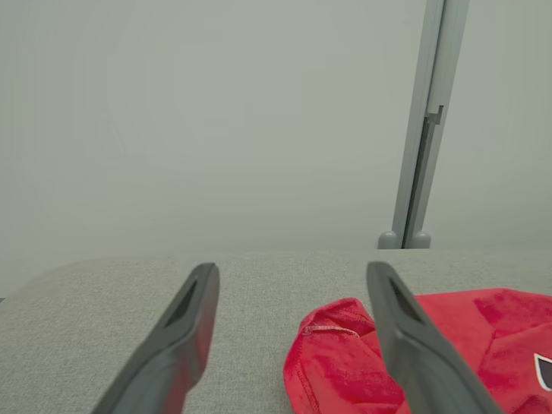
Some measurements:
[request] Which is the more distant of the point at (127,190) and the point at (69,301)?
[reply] point at (127,190)
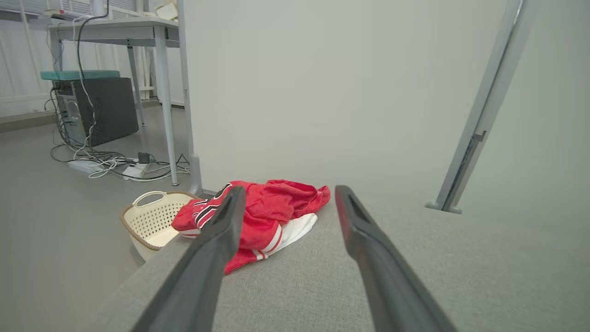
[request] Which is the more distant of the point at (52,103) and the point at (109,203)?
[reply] point at (52,103)
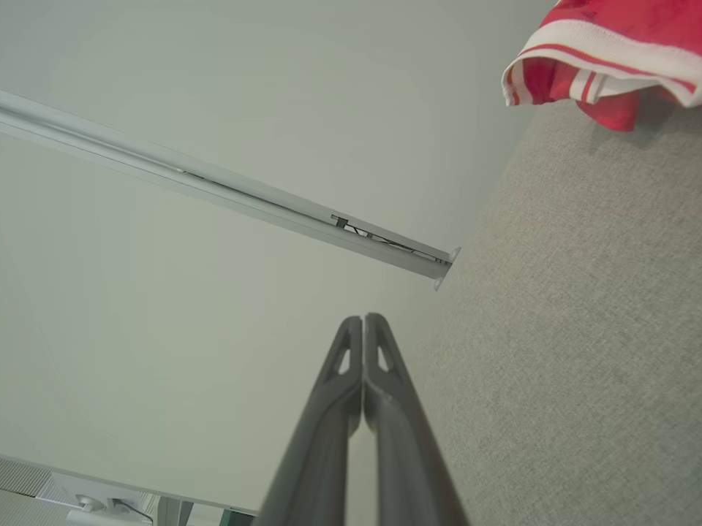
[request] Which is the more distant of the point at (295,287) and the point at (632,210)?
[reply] point at (295,287)
